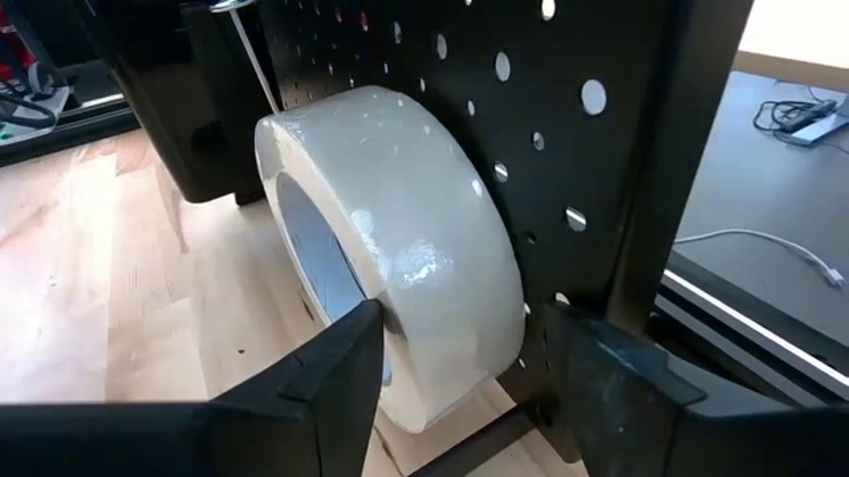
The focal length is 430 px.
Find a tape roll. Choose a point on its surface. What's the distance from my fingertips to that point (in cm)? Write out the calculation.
Where the fingertips would meet: pixel (467, 313), depth ≈ 10.9 cm
Tape roll: pixel (385, 211), depth ≈ 10.4 cm
Forward = object depth - fingertip depth = 10.4 - 10.9 = -0.5 cm
Right of the fingertips ≈ -2.0 cm
Down from the fingertips ≈ -2.6 cm
Distance = √(forward² + right² + down²) = √((-0.5)² + (-2.0)² + (-2.6)²) = 3.3 cm
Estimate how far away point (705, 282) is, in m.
0.219
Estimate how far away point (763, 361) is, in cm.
17.8
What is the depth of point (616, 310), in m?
0.095
